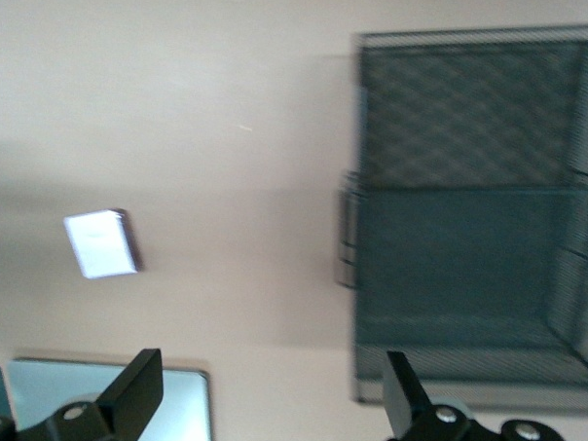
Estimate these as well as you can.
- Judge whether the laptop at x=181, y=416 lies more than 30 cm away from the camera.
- yes
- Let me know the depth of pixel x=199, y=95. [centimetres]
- About 44.6 cm from the camera.
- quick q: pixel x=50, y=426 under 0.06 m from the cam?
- no
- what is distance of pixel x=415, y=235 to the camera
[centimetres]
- Depth: 44.7 cm.
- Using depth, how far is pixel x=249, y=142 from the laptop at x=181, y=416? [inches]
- About 16.2 in apart.
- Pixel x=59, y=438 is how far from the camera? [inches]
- The depth is 3.8 in.
